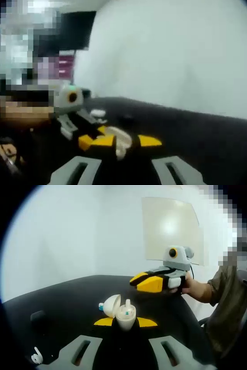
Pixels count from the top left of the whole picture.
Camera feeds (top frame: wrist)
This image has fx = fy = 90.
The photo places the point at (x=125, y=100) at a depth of 76.2 cm.
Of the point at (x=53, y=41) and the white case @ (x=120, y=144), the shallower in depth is the white case @ (x=120, y=144).
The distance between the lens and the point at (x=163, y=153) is 6.3 cm.
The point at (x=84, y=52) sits 167.2 cm from the camera.
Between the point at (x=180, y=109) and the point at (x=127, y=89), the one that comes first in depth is the point at (x=180, y=109).
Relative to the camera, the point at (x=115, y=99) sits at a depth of 77.4 cm.
